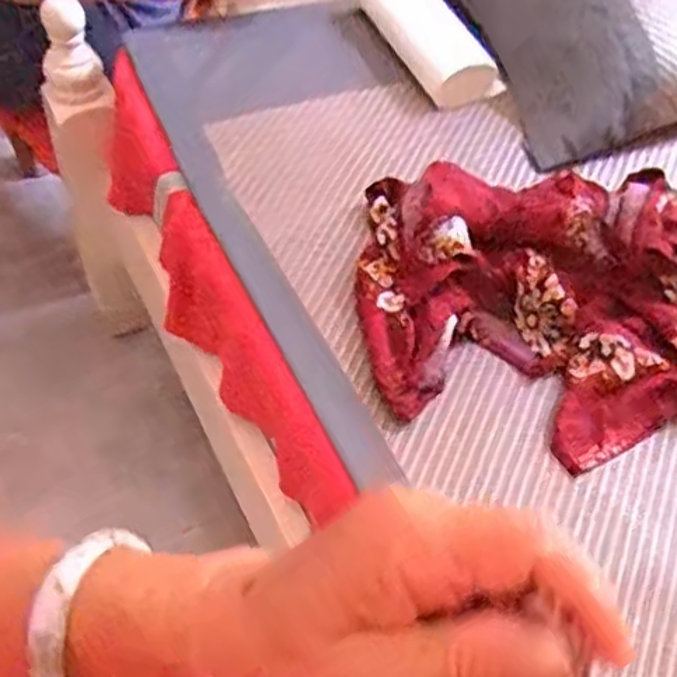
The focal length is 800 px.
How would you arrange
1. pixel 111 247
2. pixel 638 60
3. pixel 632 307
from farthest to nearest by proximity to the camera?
pixel 111 247 > pixel 638 60 > pixel 632 307

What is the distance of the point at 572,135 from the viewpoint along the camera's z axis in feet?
2.781

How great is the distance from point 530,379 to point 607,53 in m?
0.353

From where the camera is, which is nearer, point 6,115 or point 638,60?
point 638,60

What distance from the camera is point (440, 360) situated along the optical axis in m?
0.668

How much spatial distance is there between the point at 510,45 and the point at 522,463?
1.581 feet

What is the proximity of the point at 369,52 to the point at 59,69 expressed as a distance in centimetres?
33.7

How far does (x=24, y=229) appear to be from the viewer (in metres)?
1.383

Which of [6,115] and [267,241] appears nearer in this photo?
[267,241]

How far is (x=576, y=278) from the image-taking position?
71.3 cm

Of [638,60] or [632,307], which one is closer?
[632,307]

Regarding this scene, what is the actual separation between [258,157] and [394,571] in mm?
719

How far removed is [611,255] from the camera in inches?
27.99

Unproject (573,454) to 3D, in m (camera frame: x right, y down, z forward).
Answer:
(0.184, 0.094, 0.624)

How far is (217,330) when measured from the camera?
0.760m

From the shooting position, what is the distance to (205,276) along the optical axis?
76.1 centimetres

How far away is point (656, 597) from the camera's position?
1.831ft

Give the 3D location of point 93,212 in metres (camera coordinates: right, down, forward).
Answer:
(-0.341, -0.164, 1.157)

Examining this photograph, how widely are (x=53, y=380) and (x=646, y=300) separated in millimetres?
886

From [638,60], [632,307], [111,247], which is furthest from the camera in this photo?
[111,247]

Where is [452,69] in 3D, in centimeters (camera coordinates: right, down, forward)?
(11.6, -26.6, 90.5)

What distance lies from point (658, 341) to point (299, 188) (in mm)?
404

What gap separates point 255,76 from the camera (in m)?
0.954
